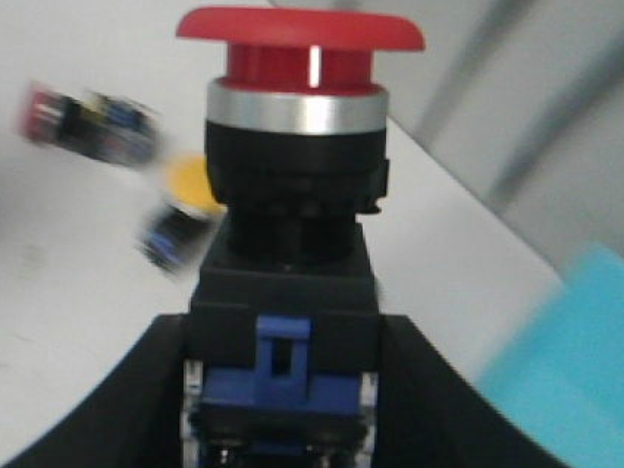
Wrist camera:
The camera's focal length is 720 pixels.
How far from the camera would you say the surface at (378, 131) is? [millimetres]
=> ~107 mm
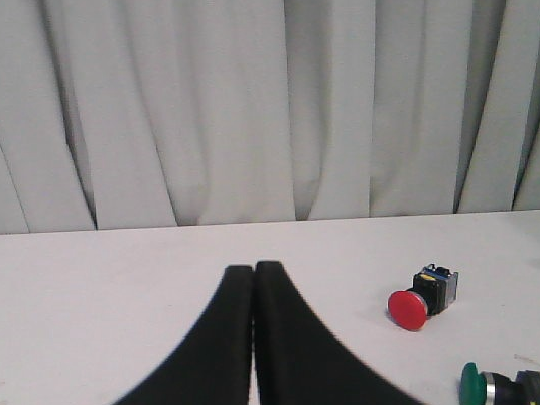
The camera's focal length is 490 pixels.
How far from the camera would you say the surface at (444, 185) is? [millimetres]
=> ~708 mm
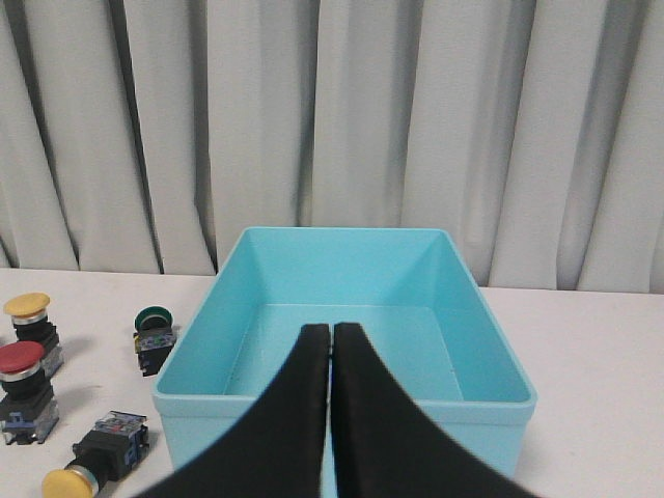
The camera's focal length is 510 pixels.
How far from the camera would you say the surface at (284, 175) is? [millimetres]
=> ~636 mm
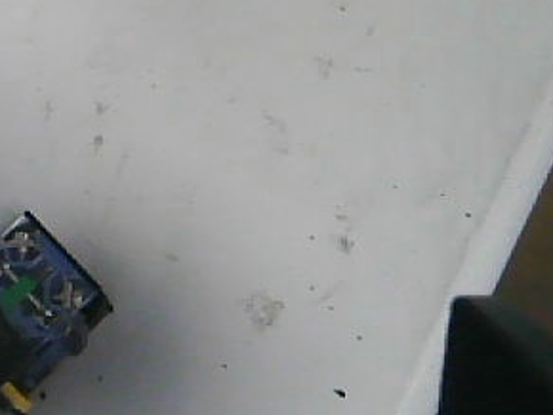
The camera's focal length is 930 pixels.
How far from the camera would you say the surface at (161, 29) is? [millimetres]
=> ~309 mm
